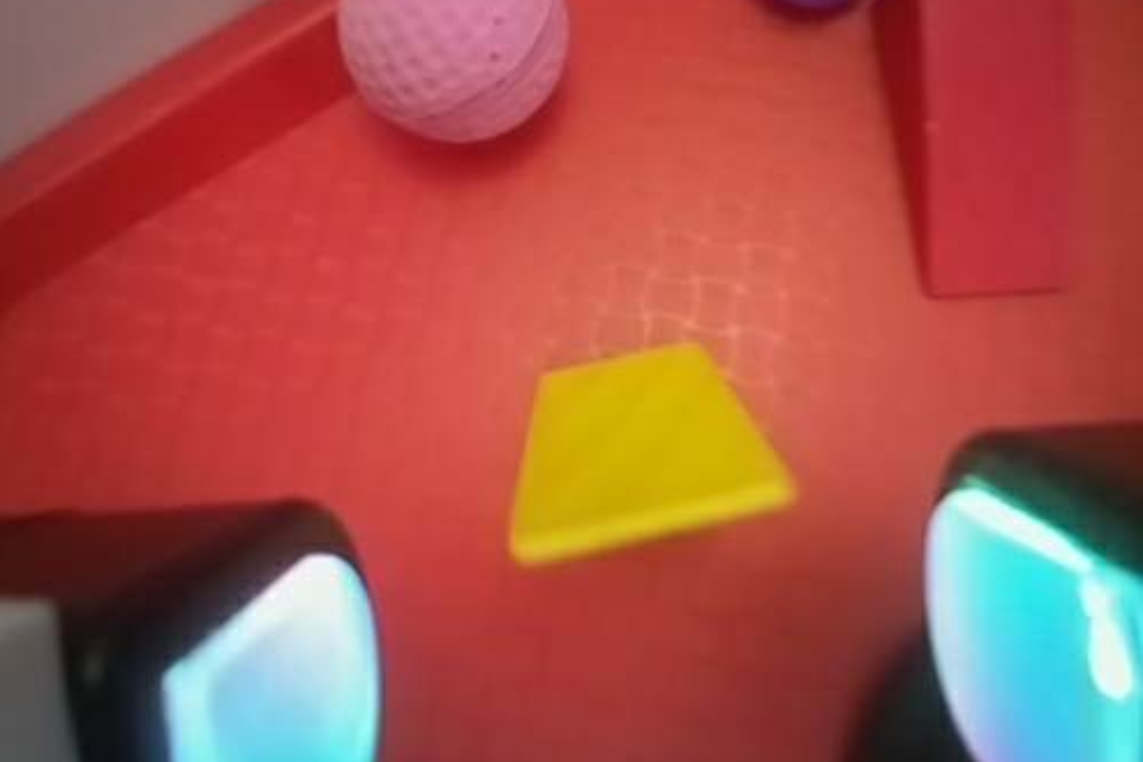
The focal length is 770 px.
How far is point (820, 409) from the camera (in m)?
0.139
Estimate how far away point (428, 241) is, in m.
0.144
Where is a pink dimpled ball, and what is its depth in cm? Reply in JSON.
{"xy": [453, 26], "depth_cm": 11.5}
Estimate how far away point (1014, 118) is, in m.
0.137
